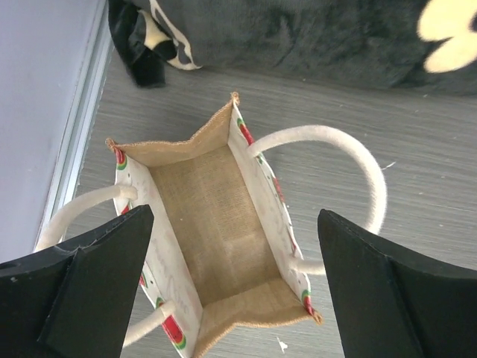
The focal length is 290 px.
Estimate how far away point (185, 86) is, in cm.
41.8
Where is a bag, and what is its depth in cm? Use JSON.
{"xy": [226, 266], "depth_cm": 39.5}
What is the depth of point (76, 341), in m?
0.08
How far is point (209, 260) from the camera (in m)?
0.39
